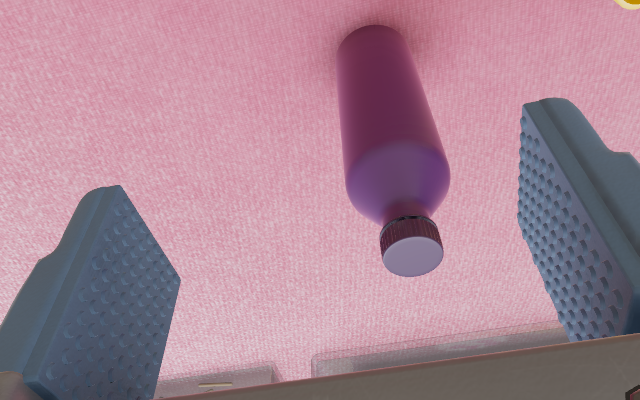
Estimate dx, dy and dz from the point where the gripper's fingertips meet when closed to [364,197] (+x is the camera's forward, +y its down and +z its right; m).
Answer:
(0.183, -0.002, 0.025)

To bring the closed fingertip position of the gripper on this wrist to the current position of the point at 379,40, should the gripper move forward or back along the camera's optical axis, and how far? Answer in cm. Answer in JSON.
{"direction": "forward", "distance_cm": 28.2}

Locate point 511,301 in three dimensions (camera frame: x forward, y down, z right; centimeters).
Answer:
(70.2, 13.9, 26.2)

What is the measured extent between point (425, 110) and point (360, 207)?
84mm

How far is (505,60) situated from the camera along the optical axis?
0.47m

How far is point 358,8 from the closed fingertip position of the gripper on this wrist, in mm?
343

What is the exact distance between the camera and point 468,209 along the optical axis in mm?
587

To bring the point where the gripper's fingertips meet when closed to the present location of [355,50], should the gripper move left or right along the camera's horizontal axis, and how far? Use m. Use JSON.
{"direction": "right", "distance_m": 0.027}

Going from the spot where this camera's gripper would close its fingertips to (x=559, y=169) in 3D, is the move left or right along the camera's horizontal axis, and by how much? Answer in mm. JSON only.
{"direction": "right", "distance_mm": 43}

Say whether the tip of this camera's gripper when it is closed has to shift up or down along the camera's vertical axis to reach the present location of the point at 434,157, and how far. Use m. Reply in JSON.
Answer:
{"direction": "up", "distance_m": 0.027}

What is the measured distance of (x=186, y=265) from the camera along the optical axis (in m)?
0.64

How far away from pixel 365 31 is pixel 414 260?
8.94 inches

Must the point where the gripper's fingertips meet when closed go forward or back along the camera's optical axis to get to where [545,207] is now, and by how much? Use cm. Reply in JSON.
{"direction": "back", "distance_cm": 2.2}

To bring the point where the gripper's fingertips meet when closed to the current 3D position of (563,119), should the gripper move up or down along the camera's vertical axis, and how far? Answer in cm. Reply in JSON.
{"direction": "up", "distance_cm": 1.7}

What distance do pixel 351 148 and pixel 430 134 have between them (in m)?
0.05

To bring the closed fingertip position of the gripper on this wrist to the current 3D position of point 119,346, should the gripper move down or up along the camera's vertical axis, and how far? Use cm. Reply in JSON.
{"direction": "down", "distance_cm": 3.1}

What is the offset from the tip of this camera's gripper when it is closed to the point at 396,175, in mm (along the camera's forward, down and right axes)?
(171, -15, 43)

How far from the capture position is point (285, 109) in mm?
496

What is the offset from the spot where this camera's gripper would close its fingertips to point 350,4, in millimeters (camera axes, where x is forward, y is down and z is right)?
(299, -164, 24)

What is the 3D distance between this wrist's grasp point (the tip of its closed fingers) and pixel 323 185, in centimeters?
42.9
